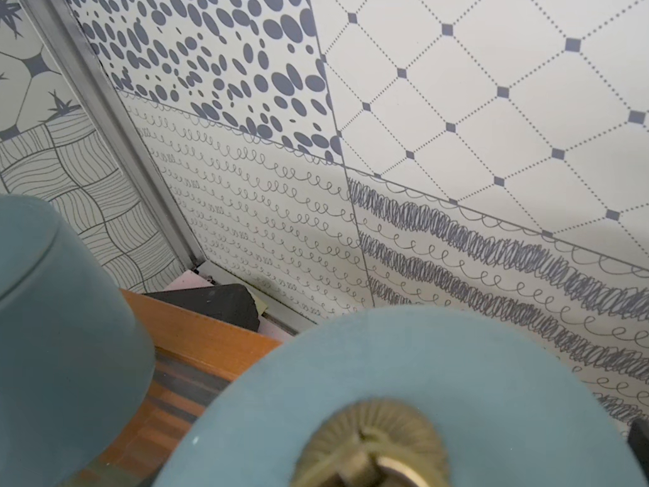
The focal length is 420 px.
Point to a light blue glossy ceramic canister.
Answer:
(409, 365)

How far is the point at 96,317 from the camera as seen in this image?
0.571 ft

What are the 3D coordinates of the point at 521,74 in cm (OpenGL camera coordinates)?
(10.2, 8.1, -19.7)

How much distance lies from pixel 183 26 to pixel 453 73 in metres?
0.268

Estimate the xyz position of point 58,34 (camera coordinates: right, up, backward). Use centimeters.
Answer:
(-28.5, 21.8, -53.2)

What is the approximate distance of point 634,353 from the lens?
24.6 centimetres

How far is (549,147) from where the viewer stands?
0.209 meters

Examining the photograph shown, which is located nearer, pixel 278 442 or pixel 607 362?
pixel 278 442

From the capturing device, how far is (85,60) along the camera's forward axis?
1.835 feet

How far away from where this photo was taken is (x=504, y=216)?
25.9 centimetres

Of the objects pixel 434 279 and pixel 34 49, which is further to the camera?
pixel 34 49

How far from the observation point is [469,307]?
34.1 centimetres

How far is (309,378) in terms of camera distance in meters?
0.076

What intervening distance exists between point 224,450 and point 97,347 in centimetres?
11.9

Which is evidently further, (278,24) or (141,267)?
(141,267)

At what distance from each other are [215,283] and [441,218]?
1.652 feet

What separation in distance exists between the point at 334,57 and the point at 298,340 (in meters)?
0.242

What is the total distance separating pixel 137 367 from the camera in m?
0.193
